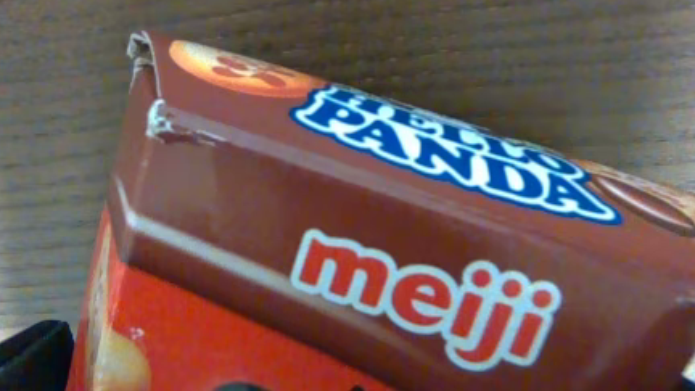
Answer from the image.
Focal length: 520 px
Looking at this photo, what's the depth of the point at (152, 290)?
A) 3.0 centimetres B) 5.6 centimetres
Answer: B
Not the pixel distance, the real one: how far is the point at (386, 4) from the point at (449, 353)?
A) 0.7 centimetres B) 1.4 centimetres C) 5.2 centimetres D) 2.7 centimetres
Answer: C
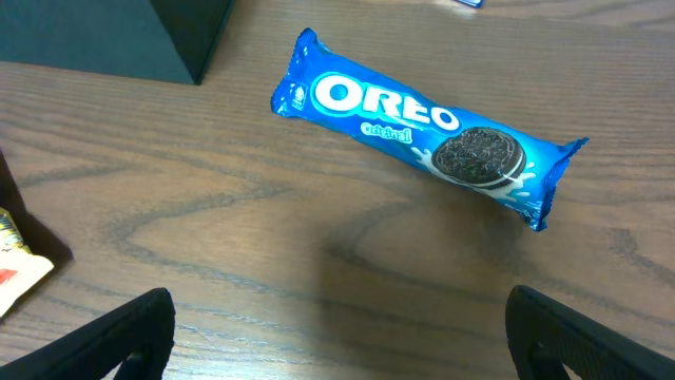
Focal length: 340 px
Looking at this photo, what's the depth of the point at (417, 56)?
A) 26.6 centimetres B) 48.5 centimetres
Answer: A
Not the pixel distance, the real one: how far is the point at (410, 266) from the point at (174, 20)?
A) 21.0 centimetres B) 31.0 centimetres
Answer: A
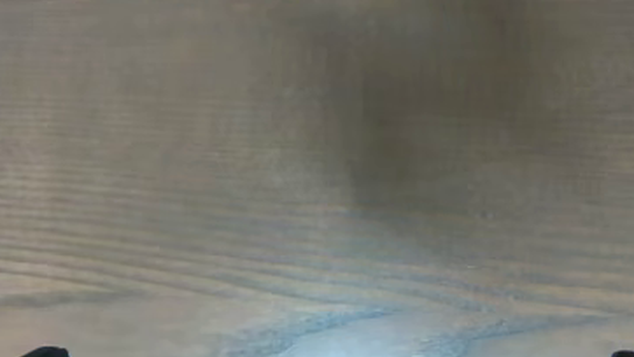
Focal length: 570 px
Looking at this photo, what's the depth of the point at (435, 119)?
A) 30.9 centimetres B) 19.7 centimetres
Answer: A
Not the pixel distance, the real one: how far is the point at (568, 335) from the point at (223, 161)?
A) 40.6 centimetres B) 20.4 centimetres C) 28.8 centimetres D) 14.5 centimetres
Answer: B
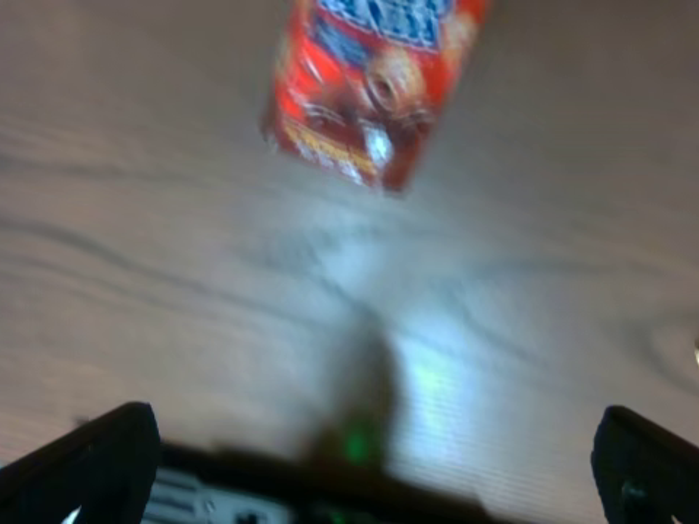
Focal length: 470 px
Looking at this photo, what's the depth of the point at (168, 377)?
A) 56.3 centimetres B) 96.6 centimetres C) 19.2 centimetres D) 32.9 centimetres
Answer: D
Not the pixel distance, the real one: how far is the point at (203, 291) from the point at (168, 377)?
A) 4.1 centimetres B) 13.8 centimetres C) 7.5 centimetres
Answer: C
